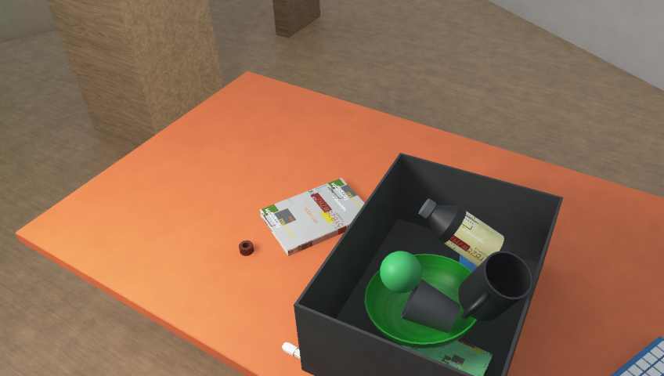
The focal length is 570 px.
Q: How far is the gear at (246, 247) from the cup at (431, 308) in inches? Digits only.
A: 15.8
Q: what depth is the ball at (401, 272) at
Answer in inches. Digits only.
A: 34.9
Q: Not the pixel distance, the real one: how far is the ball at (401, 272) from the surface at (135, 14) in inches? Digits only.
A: 70.6
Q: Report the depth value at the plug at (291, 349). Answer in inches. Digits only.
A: 37.6
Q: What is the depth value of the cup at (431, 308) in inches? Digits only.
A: 35.5
